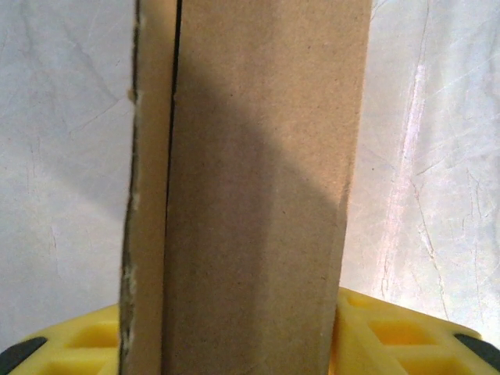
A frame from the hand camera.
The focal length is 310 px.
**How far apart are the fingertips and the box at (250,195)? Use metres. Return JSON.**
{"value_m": 0.044}

